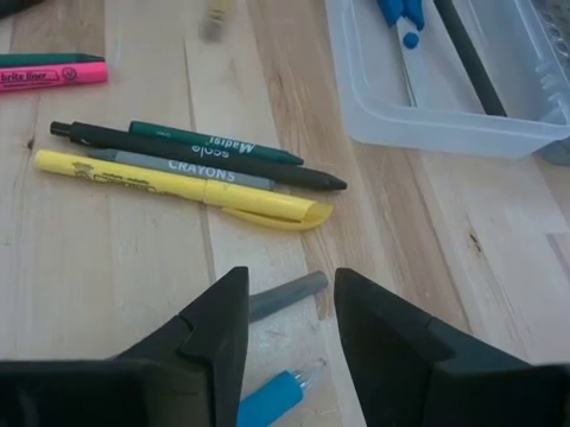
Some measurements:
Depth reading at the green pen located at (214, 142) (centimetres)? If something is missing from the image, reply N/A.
18.8 cm from the camera.
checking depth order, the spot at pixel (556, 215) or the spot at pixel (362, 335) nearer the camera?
The closer one is the spot at pixel (362, 335).
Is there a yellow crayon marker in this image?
Yes
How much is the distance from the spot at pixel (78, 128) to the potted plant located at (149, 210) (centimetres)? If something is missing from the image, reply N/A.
N/A
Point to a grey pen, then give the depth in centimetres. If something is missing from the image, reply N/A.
(283, 295), 17.2 cm
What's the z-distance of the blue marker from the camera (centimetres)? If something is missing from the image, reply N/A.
Around 14.9 cm.
